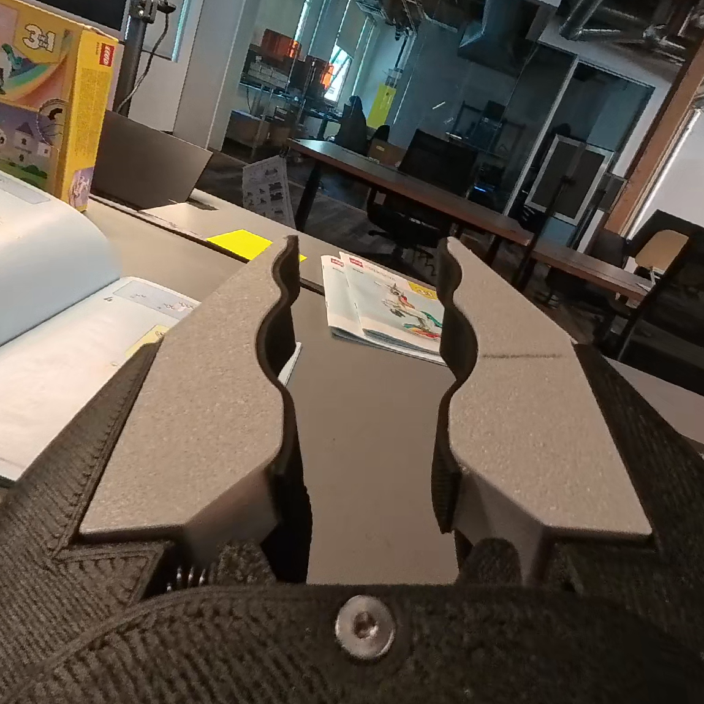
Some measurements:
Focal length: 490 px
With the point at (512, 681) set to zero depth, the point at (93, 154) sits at 0.342 metres.
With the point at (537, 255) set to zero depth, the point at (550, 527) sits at -1.926 metres.
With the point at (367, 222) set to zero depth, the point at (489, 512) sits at -4.377 metres.
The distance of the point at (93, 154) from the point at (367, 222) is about 4.216 metres.
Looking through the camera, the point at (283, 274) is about 0.116 metres away.
